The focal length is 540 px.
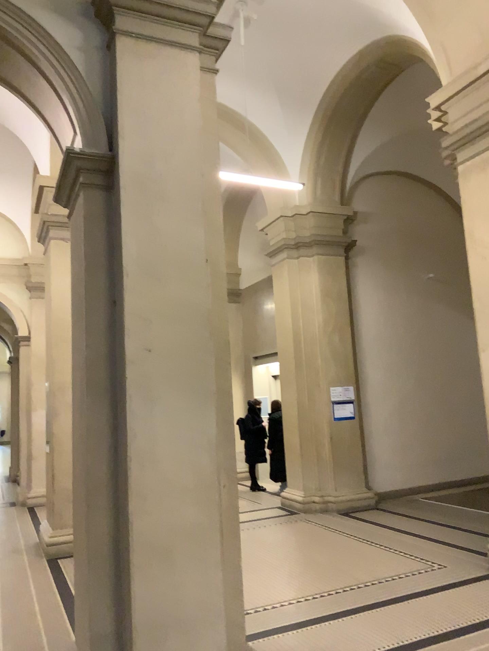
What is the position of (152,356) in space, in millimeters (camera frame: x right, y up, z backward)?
(-509, -211, -3041)

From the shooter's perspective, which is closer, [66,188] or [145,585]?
[145,585]

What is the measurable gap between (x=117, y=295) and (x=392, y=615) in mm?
3138

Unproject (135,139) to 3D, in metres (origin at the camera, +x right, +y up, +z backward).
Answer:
(-0.64, 1.06, -3.21)

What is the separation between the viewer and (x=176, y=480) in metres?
3.00

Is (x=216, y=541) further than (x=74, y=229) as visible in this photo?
No

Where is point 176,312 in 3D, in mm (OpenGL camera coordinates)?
(-393, 33, -3143)

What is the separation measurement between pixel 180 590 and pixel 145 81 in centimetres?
294

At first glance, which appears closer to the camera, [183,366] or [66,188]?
[183,366]

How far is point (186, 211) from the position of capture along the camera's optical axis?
3.28m

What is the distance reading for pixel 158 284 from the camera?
10.2 ft

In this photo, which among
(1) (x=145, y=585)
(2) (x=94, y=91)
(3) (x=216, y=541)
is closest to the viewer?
(1) (x=145, y=585)

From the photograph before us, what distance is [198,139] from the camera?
11.3 ft

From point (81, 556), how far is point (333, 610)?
218 centimetres

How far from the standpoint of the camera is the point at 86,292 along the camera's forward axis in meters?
3.26

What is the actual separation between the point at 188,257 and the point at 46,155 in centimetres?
145

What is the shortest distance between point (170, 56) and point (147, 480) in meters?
2.57

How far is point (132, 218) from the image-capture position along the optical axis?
10.3 ft

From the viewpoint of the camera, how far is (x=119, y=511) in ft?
9.51

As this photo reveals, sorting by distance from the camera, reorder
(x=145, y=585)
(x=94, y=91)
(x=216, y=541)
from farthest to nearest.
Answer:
1. (x=94, y=91)
2. (x=216, y=541)
3. (x=145, y=585)

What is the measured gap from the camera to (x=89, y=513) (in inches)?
118

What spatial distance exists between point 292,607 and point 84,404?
2.47m

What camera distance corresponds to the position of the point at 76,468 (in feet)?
10.1
